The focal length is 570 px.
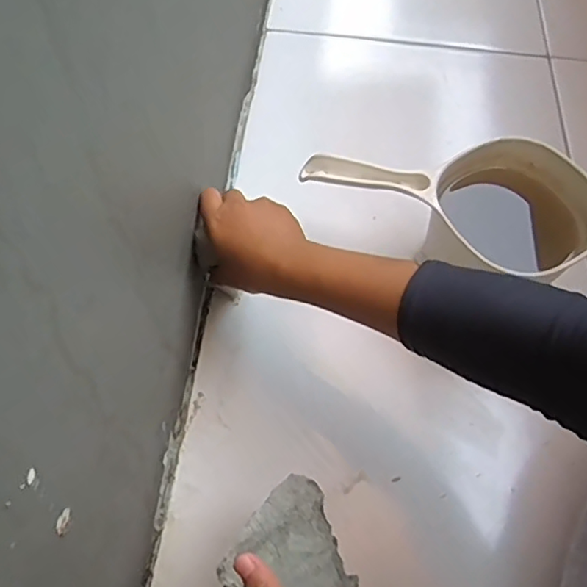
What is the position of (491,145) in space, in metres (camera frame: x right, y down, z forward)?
(0.194, -0.146, 0.552)

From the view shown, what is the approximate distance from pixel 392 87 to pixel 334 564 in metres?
0.643

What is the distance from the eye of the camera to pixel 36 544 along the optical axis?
0.834 feet

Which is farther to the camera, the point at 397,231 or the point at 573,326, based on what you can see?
the point at 397,231

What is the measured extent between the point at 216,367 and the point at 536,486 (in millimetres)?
299

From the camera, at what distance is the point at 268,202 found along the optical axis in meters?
0.483

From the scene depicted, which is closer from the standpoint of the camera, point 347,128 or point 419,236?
point 419,236

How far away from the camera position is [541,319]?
320 millimetres

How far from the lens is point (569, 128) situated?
713 millimetres

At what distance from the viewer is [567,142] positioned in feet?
2.331

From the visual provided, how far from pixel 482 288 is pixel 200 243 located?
25.2 centimetres

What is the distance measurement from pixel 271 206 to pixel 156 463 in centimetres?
22.8

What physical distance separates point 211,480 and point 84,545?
0.200 metres

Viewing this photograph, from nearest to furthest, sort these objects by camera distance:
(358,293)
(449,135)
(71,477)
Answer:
1. (71,477)
2. (358,293)
3. (449,135)

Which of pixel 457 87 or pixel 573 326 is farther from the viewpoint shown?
pixel 457 87

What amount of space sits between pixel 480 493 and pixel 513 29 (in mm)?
963

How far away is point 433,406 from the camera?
1.793 ft

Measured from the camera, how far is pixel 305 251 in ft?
1.434

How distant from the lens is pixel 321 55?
79.5 centimetres

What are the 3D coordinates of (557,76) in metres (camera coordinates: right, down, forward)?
(0.354, -0.292, 0.747)

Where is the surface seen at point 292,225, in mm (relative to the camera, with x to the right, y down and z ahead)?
(0, -59, 481)

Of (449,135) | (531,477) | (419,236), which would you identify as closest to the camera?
(531,477)

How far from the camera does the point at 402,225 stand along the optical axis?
23.98 inches
